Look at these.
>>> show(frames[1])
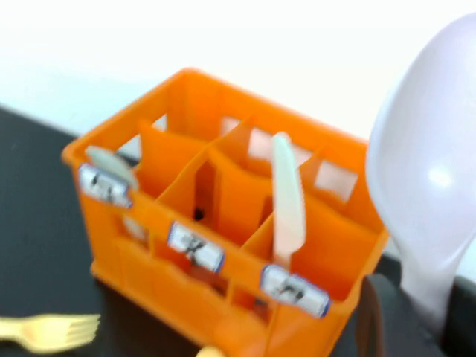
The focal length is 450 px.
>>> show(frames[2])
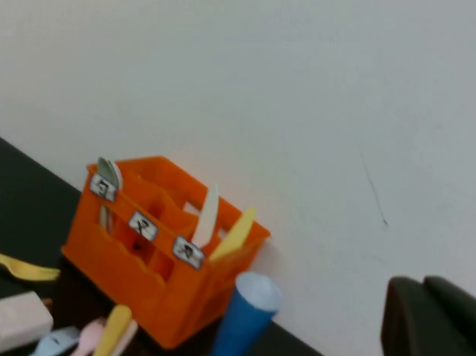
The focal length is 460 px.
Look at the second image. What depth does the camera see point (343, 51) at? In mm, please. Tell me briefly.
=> The camera is separated from point (343, 51) by 545 mm.
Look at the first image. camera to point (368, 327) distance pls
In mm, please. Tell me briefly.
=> Relative to the camera, point (368, 327) sits at a depth of 104 mm.
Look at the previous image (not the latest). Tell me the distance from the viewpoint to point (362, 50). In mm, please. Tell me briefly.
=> The distance from the camera to point (362, 50) is 348 mm.
